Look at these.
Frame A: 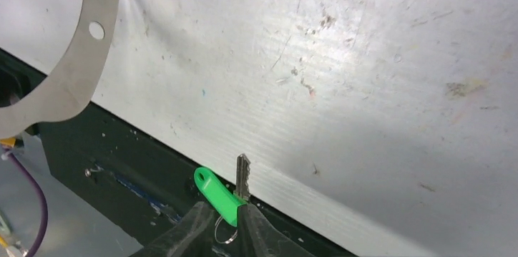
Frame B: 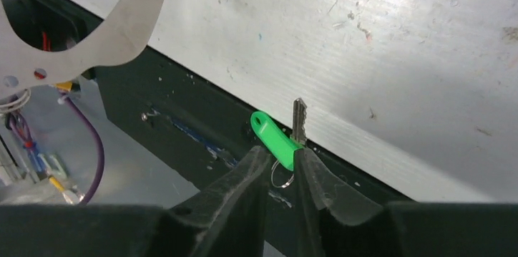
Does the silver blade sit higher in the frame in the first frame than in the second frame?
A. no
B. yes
A
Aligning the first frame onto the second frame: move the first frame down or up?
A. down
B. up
B
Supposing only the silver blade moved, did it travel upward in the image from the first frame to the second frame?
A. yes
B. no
A
